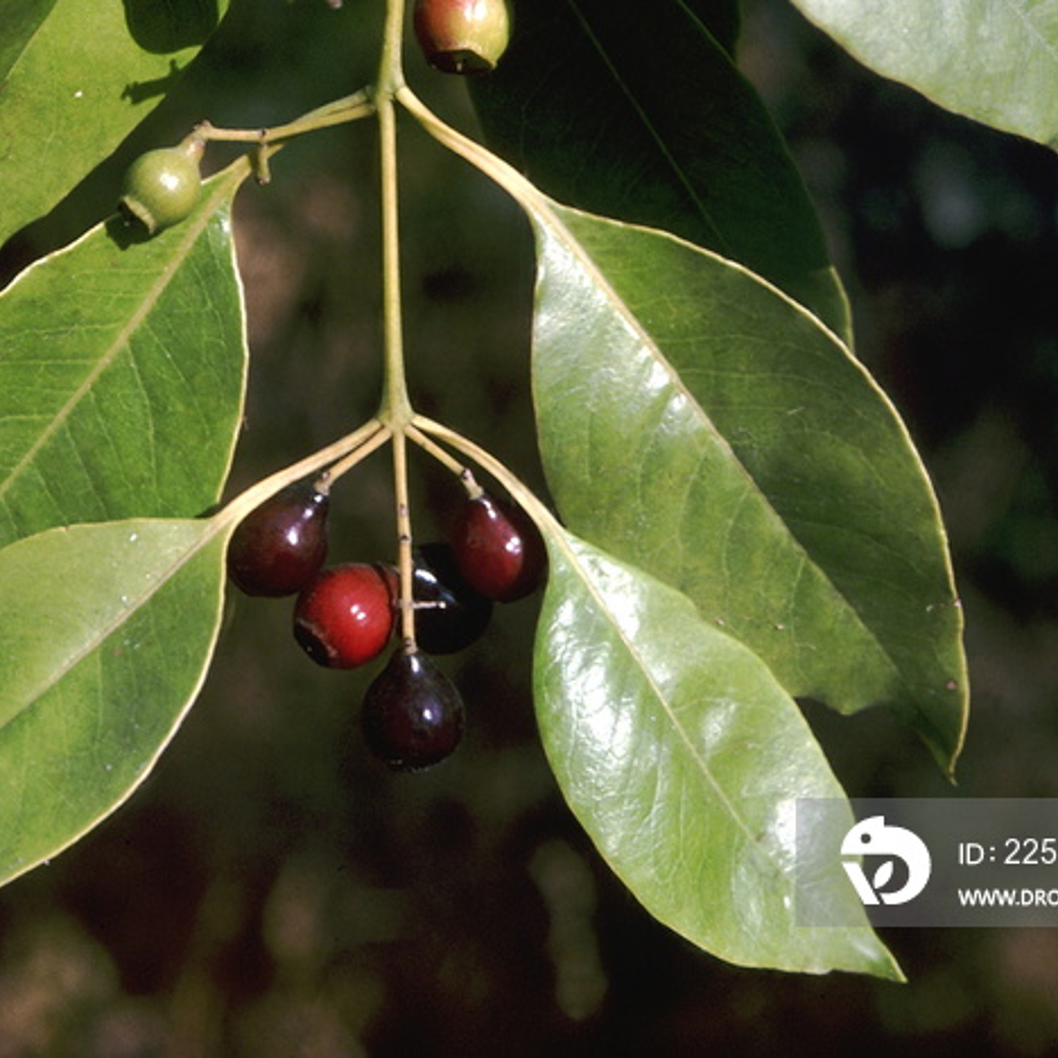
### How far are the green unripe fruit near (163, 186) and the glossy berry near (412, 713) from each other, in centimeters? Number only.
5.1

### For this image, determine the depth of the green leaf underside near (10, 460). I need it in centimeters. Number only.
19.7

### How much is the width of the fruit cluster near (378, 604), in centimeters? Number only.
2.5

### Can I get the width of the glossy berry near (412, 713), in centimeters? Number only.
0.9

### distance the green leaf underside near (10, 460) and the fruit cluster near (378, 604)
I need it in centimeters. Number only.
3.5

